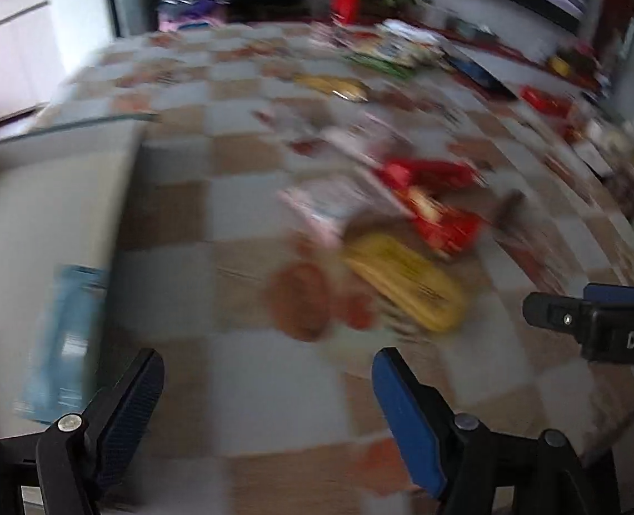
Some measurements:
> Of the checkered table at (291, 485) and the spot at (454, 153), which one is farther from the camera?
The spot at (454, 153).
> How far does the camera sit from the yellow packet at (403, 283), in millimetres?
~192 millimetres.
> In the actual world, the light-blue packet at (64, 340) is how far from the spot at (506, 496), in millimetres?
~252 millimetres.
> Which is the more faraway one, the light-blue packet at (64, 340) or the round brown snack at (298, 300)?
The round brown snack.
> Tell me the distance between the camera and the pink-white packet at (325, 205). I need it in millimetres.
~218 millimetres.
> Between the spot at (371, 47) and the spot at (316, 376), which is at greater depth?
The spot at (371, 47).
